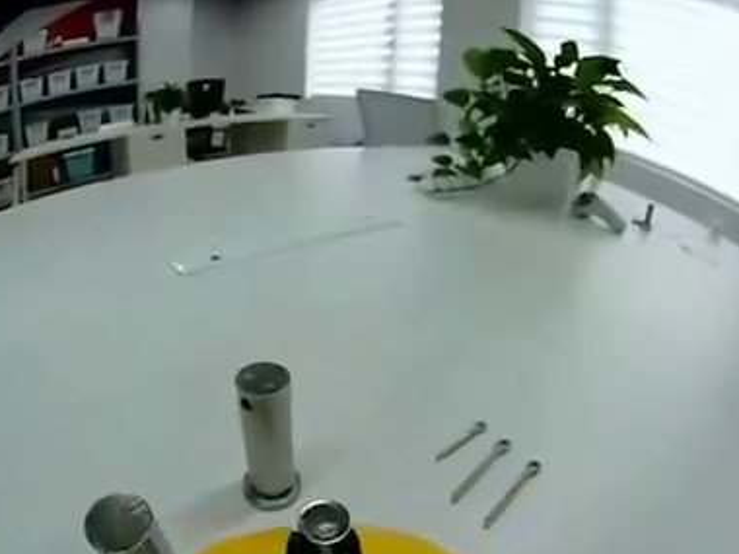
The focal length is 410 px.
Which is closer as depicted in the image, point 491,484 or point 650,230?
point 491,484

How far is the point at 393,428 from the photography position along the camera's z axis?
0.206 metres

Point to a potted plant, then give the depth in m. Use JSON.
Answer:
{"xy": [533, 107], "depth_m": 0.703}

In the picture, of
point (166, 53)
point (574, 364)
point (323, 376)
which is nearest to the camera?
point (323, 376)

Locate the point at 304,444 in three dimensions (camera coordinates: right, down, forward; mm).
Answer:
(-31, 82, 188)

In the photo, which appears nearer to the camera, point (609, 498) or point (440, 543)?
point (440, 543)

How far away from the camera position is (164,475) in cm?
15.6

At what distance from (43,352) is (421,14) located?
3.402 metres

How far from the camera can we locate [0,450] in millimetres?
141

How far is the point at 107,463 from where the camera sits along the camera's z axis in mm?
154

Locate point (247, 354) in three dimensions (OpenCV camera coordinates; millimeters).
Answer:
(-77, 48, 249)

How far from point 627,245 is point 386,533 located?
0.743 metres

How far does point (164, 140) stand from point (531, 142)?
238.5cm

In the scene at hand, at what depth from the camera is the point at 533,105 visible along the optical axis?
2.301 feet

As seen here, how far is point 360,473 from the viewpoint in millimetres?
176

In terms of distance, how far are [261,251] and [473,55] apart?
64.9 centimetres

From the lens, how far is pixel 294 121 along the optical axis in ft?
9.871

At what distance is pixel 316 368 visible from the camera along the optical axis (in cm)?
24.6
